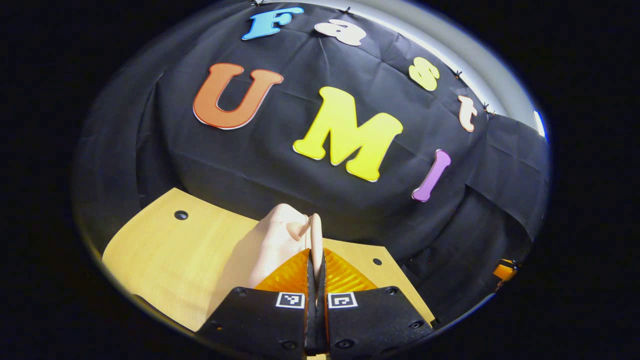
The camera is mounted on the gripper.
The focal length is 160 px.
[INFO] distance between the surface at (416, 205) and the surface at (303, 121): 65.5 centimeters
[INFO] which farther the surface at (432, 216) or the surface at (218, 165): The surface at (432, 216)
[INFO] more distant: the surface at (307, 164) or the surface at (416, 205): The surface at (416, 205)
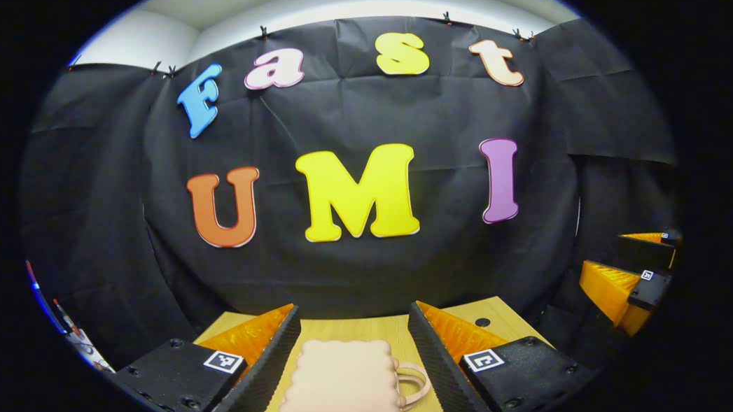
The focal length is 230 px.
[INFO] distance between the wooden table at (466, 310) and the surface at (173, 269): 113.6 centimeters
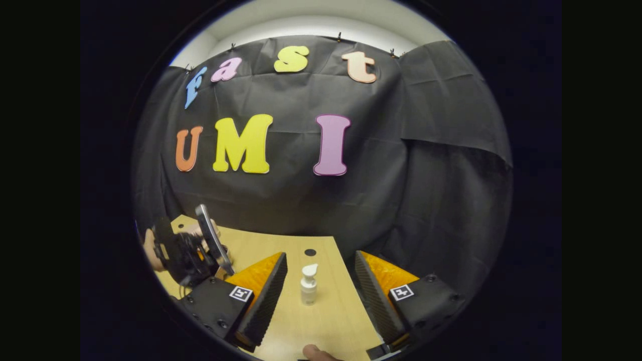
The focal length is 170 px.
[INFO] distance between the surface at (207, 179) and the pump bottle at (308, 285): 76.2 centimeters
